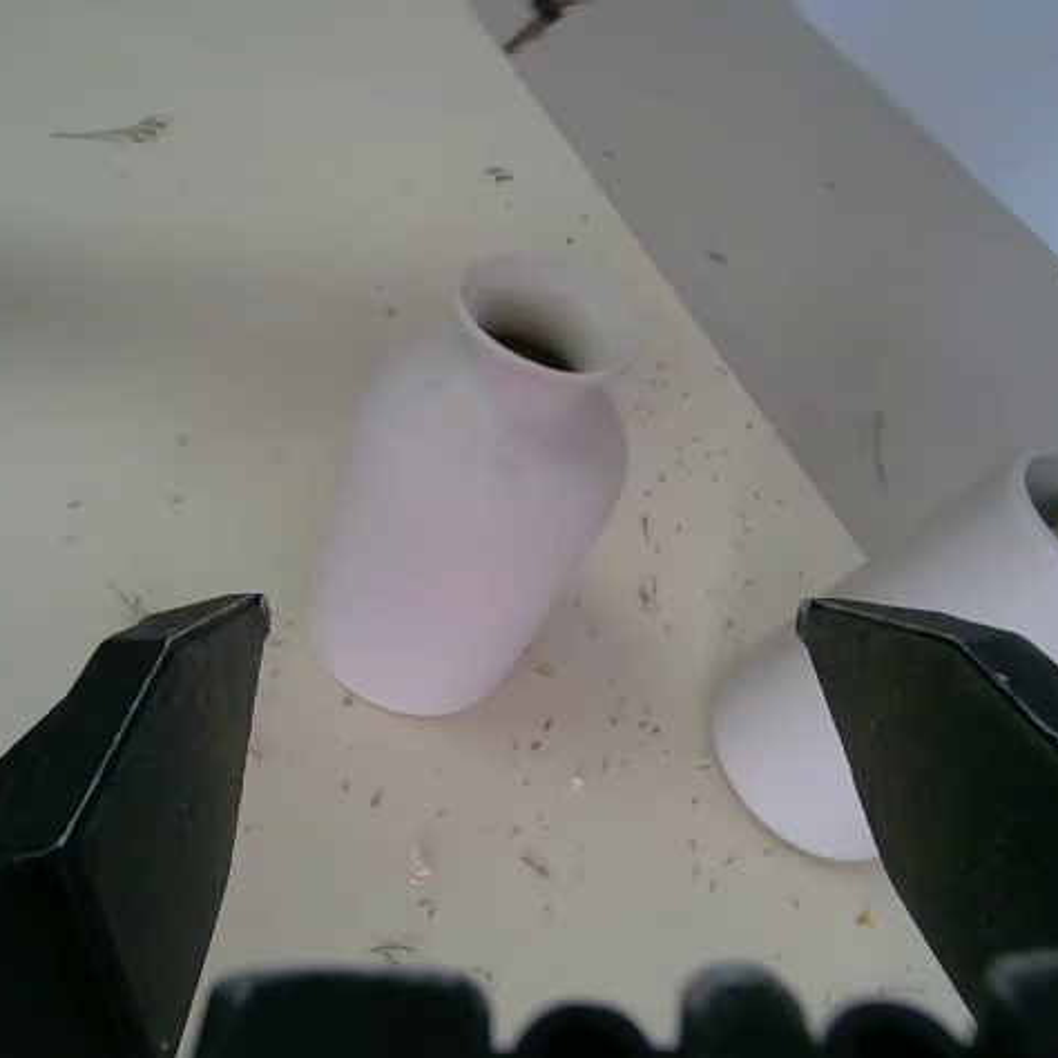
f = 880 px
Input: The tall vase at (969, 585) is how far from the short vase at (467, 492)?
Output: ~13.5 cm
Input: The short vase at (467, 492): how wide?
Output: ~7.1 cm
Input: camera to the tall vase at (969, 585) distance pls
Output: ~23.0 cm
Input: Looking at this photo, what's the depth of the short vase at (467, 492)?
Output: ~21.8 cm
